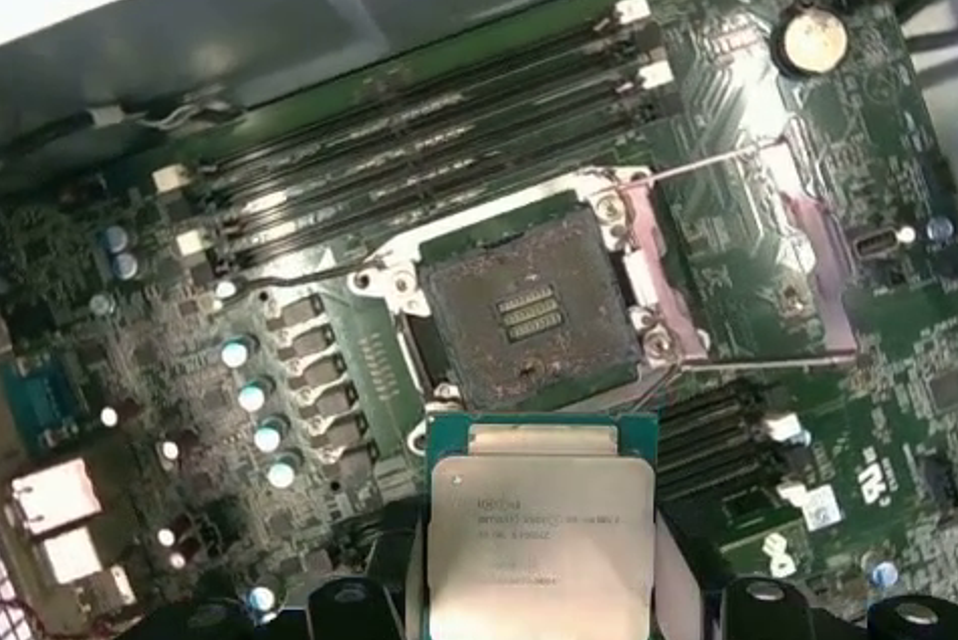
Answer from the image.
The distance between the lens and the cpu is fifteen centimetres.
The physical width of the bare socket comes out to six centimetres.
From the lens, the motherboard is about twenty-six centimetres away.
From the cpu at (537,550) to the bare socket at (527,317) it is eleven centimetres.
